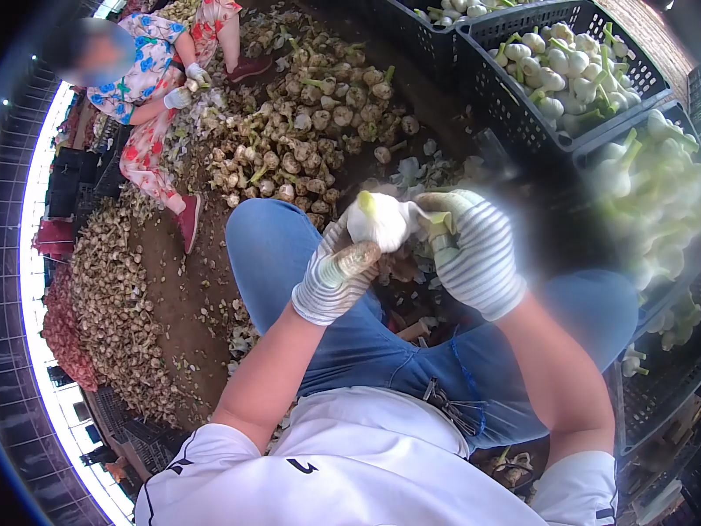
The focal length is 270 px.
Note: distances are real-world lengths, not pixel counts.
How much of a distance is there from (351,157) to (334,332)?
0.509 meters

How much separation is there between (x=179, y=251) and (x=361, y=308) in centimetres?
103.2

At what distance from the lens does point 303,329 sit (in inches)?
11.62

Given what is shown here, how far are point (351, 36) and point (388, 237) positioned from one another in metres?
0.819

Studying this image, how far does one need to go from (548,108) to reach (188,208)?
116.8 cm

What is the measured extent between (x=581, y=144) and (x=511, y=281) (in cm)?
28.1

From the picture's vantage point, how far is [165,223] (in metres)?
1.130

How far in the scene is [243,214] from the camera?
1.360 ft

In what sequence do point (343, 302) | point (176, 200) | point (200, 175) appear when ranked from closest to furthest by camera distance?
point (343, 302) → point (176, 200) → point (200, 175)

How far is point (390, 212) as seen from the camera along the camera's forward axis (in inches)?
9.08

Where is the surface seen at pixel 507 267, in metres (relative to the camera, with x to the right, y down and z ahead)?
(0.135, 0.004, 0.205)

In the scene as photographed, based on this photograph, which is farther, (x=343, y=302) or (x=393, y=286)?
(x=393, y=286)

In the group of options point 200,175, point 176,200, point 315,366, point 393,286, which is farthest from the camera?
point 200,175

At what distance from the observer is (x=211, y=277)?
100.5 centimetres

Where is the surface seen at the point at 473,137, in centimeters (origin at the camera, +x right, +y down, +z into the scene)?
(27.6, -28.8, 52.3)

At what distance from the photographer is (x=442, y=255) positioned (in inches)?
8.78

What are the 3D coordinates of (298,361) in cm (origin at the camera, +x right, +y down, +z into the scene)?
(-6.5, 12.0, 31.1)

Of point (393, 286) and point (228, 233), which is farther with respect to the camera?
point (393, 286)

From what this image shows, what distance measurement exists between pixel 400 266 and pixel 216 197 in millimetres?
953

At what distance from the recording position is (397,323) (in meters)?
0.641

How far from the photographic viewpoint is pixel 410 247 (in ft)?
0.865

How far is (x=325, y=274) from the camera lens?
24.0cm
